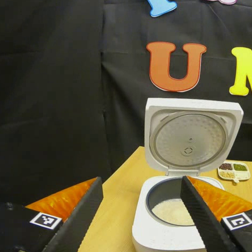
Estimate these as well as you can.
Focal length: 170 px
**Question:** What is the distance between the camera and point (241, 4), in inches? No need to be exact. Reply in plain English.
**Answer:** The estimated depth of point (241, 4) from the camera is 20 inches.

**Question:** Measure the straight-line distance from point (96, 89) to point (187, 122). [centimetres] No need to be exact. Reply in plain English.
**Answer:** The straight-line distance between point (96, 89) and point (187, 122) is 68 centimetres.

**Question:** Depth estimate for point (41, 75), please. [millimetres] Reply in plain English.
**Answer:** The estimated depth of point (41, 75) from the camera is 647 millimetres.

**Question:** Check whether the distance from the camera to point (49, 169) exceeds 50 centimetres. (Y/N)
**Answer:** Y

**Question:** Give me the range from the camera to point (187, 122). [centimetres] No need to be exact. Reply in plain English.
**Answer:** The distance from the camera to point (187, 122) is 36 centimetres.

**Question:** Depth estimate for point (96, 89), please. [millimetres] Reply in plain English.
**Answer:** Point (96, 89) sits 920 millimetres from the camera.

